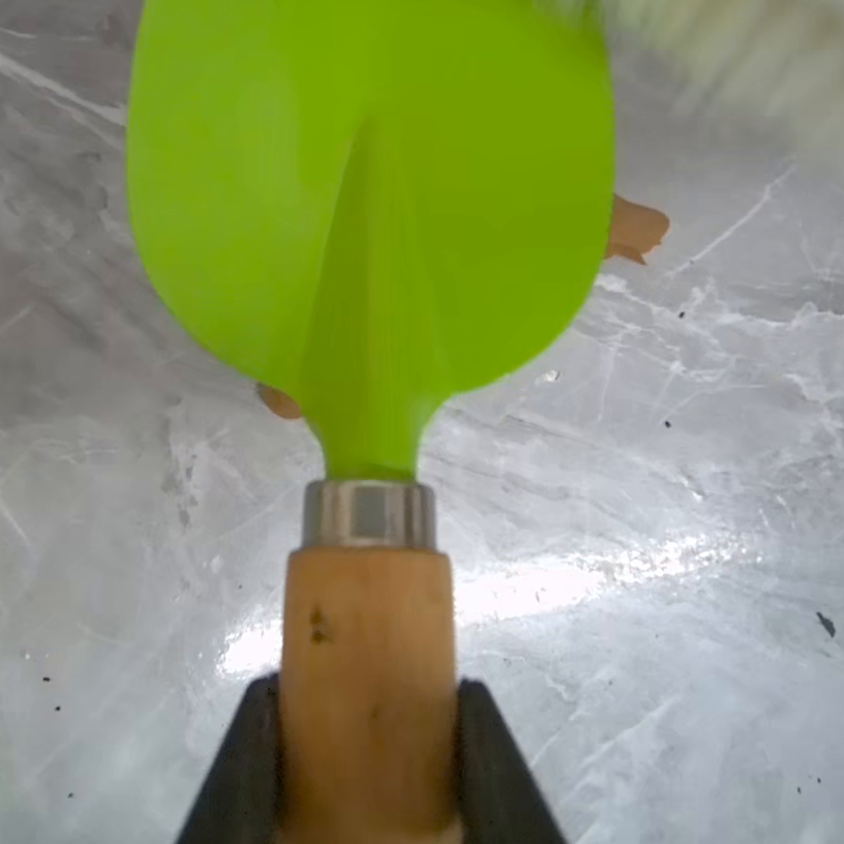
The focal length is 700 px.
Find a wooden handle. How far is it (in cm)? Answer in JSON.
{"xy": [370, 833], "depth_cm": 7.2}
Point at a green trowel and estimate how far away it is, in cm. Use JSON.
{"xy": [370, 125], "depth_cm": 9.5}
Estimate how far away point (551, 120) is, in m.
0.097
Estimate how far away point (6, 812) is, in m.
0.213
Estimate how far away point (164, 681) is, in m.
0.215
